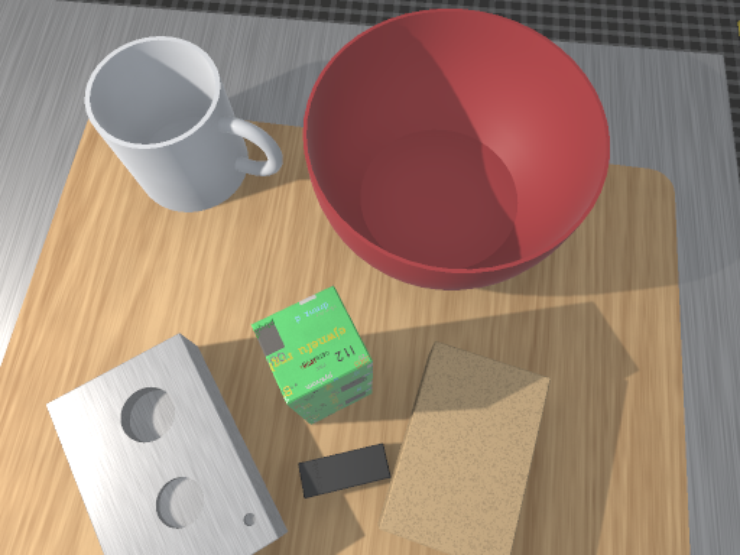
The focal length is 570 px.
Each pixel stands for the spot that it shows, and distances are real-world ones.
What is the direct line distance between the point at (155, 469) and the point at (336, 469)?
about 4.0 inches
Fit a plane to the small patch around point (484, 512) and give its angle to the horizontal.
about 0°
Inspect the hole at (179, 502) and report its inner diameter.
about 1.0 inches
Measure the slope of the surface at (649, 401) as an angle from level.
about 0°
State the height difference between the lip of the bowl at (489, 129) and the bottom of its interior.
about 3.3 inches
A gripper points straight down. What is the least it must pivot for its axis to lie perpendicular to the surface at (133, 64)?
about 90°
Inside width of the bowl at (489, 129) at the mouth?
about 6.8 inches
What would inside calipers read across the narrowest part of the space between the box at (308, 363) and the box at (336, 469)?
about 0.8 inches
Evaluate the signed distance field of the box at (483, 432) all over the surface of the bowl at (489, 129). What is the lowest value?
about 1.2 inches
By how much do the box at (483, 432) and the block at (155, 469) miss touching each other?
about 2.1 inches
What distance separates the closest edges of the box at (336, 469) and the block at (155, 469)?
about 0.7 inches
